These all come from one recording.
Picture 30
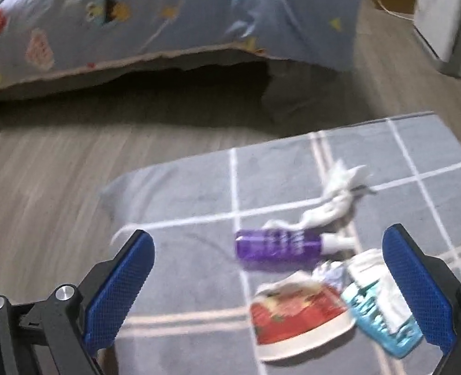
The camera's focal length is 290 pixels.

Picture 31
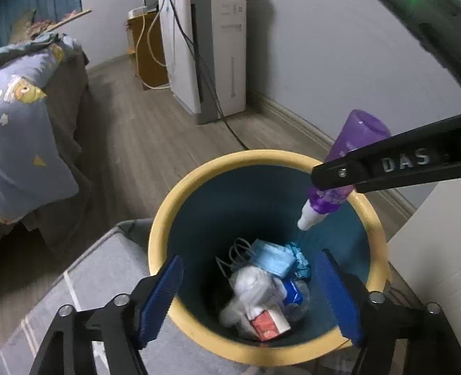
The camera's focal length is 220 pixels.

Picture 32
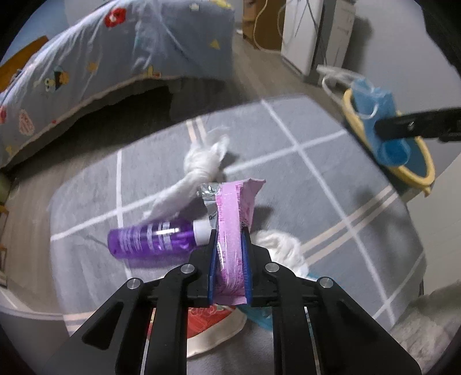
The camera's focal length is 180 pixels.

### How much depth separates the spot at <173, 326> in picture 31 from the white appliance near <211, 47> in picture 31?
Approx. 467 mm.

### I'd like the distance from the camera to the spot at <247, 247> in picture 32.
Approx. 96 mm.

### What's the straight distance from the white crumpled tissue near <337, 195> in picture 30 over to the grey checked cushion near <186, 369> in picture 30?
Approx. 252 mm.

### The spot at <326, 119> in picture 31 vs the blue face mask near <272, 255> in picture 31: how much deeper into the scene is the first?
Approx. 256 mm.

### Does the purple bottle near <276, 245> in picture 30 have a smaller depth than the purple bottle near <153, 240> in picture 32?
No.

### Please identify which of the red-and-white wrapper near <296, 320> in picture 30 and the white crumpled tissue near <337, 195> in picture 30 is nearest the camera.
The red-and-white wrapper.

